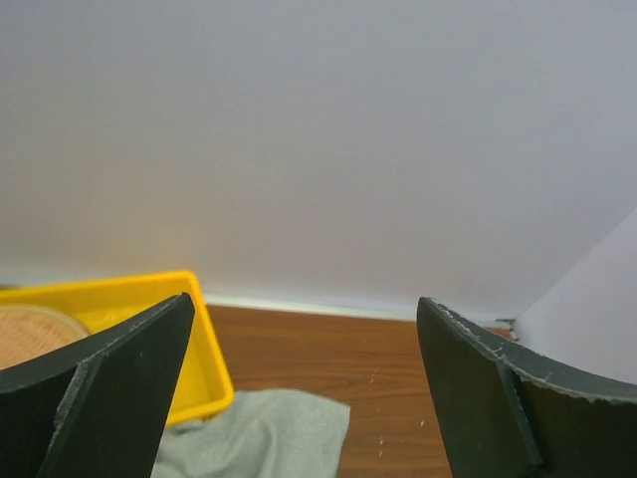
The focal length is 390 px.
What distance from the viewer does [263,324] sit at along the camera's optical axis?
0.718 meters

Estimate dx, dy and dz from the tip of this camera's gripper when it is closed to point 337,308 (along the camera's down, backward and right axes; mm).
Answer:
(113, -664, 35)

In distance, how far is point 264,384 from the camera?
630 mm

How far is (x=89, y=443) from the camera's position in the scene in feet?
0.272

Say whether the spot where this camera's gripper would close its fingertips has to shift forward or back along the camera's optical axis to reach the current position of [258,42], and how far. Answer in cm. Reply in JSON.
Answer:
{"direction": "forward", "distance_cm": 31.9}

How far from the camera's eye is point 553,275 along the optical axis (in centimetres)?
90.9

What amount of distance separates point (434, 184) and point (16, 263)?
2.301ft

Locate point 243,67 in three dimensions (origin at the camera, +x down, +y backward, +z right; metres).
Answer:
(-0.219, -0.483, -0.102)

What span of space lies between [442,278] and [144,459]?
791 millimetres

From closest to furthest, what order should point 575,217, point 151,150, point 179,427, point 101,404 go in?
point 101,404 < point 179,427 < point 151,150 < point 575,217

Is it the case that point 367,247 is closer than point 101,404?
No

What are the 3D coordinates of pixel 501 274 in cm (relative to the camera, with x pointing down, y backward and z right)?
(7.2, -86.9, 39.6)

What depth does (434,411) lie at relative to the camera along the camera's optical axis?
0.704 metres

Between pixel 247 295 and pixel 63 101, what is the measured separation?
42.9 centimetres

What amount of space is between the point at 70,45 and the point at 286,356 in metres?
0.539

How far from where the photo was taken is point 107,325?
0.605 meters

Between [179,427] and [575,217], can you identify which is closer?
[179,427]

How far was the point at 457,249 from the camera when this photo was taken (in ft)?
2.575

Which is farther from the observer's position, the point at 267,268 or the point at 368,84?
the point at 267,268

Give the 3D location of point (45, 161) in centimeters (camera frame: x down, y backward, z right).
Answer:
(-10.9, -51.9, -37.9)

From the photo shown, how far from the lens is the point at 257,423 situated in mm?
548

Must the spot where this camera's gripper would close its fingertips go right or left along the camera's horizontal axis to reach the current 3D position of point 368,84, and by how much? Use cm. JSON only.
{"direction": "right", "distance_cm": 6.8}

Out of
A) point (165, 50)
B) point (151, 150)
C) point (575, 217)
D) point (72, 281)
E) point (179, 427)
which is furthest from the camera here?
point (575, 217)

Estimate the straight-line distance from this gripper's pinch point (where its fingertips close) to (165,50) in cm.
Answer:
43.5

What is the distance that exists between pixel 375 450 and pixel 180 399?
1.025 feet

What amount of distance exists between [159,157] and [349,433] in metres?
0.510

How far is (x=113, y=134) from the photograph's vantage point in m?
0.511
